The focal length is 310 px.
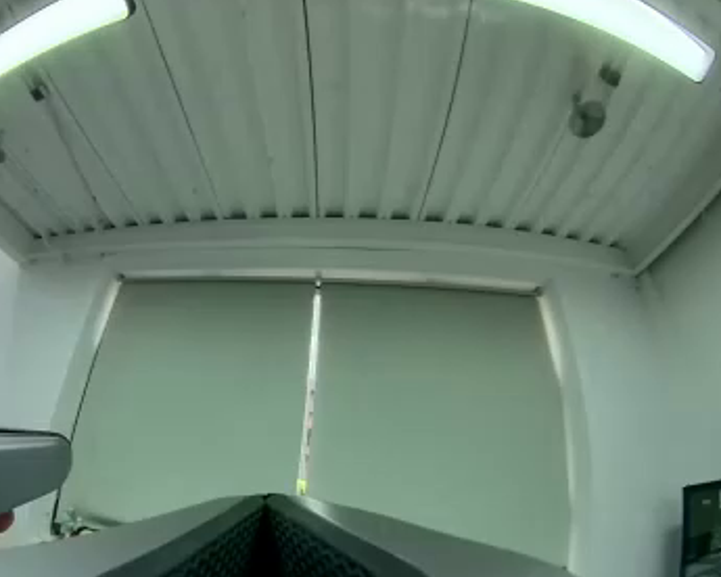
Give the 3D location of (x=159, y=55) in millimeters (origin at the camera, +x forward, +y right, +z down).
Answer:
(1192, -865, -1194)

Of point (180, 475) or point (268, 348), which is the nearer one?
point (180, 475)

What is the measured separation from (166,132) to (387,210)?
1466mm

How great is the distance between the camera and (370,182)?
201.1 centimetres

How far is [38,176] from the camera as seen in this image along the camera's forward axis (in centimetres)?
151.5

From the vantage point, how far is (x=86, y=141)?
1432 mm

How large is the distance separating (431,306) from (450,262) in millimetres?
332

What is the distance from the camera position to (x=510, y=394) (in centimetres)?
195.8

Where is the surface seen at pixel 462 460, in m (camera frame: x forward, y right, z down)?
(1.694, 0.635, 0.952)

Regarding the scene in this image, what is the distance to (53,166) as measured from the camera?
58.55 inches

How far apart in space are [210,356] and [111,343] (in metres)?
0.827

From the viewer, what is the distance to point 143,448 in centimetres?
144.5

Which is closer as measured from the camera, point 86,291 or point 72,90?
point 72,90

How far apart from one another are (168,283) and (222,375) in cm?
93.4

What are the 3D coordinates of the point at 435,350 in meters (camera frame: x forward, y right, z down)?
(2.059, 0.490, 0.382)

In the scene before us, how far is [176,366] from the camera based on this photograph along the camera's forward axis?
69.96 inches

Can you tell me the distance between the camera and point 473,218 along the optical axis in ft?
7.463

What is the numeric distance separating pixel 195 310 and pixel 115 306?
28.53 inches

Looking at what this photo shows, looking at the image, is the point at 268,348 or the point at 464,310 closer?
the point at 268,348

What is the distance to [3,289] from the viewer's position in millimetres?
1764

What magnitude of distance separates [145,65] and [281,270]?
147.6cm
